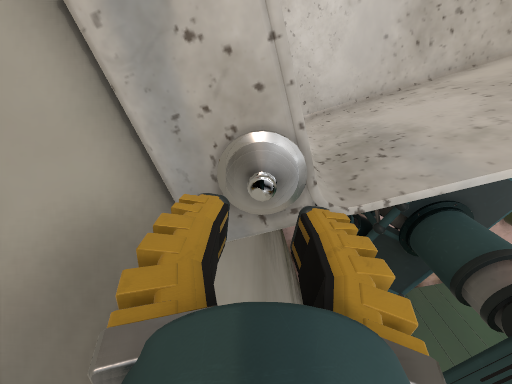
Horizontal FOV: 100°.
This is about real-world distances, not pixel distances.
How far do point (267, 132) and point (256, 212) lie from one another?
0.064 m

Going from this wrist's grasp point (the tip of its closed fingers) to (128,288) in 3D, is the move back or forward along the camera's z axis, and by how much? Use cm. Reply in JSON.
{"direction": "back", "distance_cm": 5.7}

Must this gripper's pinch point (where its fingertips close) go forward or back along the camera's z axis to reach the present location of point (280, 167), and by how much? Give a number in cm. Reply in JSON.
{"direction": "forward", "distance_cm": 3.7}

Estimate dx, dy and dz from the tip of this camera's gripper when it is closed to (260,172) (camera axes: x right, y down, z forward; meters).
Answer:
(0.000, -0.036, 0.025)

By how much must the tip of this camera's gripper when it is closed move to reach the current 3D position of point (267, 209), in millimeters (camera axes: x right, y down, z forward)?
(6, -9, 54)

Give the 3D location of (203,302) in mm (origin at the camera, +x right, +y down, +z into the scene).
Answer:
(-15, 32, 61)

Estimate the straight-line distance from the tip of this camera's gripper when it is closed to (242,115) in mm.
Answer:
81

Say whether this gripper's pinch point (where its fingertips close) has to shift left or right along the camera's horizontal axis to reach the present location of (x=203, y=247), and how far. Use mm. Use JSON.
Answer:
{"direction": "left", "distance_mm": 23}

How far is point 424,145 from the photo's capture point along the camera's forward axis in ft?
0.729

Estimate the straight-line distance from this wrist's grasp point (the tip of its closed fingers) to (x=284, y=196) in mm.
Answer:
55

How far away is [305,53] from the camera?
15.31 inches

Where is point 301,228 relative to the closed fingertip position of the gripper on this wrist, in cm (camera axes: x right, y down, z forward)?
(2.1, -0.4, -0.4)

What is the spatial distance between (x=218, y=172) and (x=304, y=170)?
0.063 meters

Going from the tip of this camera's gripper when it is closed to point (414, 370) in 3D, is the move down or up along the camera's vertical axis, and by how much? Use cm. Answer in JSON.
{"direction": "down", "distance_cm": 1.8}

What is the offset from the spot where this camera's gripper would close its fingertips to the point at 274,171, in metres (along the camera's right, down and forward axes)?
(0.010, -0.038, 0.038)

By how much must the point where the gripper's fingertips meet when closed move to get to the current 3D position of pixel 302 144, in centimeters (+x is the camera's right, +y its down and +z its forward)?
(3.0, -5.7, 3.7)

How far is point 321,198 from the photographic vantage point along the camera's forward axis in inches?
6.80

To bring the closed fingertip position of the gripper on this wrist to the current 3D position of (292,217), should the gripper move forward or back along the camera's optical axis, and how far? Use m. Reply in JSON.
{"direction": "forward", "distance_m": 0.066}

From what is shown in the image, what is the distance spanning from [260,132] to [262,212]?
6.3 centimetres

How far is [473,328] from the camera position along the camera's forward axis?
116.2 cm
